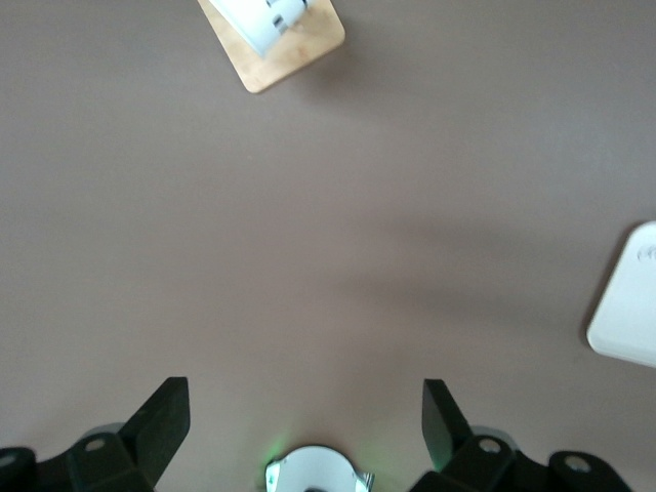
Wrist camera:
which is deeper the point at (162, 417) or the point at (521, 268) point at (521, 268)
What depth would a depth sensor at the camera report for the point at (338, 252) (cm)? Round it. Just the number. 64
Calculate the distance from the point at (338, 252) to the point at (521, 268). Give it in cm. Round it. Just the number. 29
